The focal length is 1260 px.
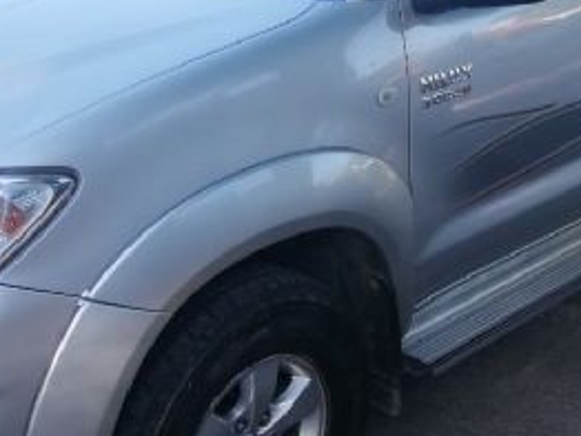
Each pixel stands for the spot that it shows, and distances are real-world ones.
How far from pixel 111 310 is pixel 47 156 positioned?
310 millimetres

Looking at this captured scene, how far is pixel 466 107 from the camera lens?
10.3 ft

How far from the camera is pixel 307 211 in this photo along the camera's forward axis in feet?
8.80

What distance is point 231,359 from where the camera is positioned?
102 inches

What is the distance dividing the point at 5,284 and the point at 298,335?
72 centimetres

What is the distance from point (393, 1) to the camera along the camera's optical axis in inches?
116

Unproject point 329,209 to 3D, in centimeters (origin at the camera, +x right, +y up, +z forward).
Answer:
(8, 2, 274)

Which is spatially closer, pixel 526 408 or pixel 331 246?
pixel 331 246

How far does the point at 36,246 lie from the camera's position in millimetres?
2278

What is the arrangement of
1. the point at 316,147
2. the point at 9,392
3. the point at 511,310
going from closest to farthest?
the point at 9,392 < the point at 316,147 < the point at 511,310

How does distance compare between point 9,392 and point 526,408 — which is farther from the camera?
point 526,408

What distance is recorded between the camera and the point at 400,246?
3.01 m

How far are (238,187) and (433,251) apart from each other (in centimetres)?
80

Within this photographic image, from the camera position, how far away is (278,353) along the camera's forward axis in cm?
270

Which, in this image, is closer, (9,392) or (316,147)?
(9,392)

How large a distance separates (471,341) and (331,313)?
24.6 inches

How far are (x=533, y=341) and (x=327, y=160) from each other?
1.70 metres

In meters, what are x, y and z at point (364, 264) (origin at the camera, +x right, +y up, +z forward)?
(0.18, -0.11, 3.01)

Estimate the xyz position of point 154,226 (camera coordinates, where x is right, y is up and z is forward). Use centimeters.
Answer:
(-26, -2, 240)

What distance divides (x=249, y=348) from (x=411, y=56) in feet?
2.68

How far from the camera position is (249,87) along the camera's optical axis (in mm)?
2601

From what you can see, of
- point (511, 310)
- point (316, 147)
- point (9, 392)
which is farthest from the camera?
point (511, 310)

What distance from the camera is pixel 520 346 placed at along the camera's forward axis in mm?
4151
